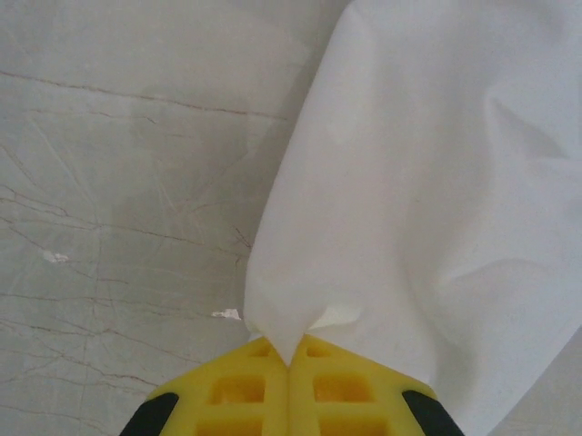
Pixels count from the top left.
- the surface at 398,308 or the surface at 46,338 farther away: the surface at 398,308
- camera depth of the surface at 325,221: 11.0 centimeters
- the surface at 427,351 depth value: 13.1 centimeters
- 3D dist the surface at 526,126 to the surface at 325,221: 7.6 centimeters
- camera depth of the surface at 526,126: 11.8 centimeters
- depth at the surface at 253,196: 10.9 centimeters
